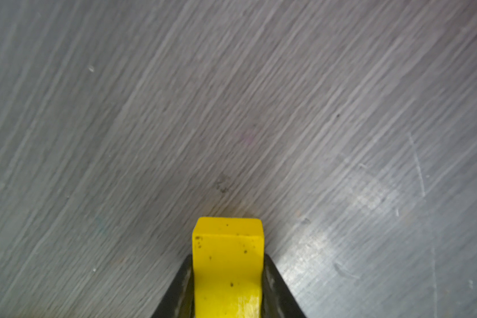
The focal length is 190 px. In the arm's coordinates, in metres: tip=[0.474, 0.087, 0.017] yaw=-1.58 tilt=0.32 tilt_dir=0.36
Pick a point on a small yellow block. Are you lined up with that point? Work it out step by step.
Small yellow block: at (227, 249)
Where the gripper would land: (233, 263)
Error right in the image ~ -0.001 m
Error up in the image ~ 0.017 m
Image right, in the arm's axes = (cos(yaw), sin(yaw)) = (cos(-1.58), sin(-1.58)) = (-0.009, -1.000)
Image up, in the arm's axes = (-sin(yaw), cos(yaw)) = (1.000, -0.009)
Move = error right * image right + error up * image up = -0.001 * (-0.009, -1.000) + 0.017 * (1.000, -0.009) = (0.017, 0.001) m
New position = tip + move = (0.474, 0.087) + (0.017, 0.001) = (0.491, 0.088) m
Distance to move = sqrt(0.017**2 + 0.001**2) = 0.017 m
Lined up (within 0.02 m)? 0.017 < 0.02, so yes
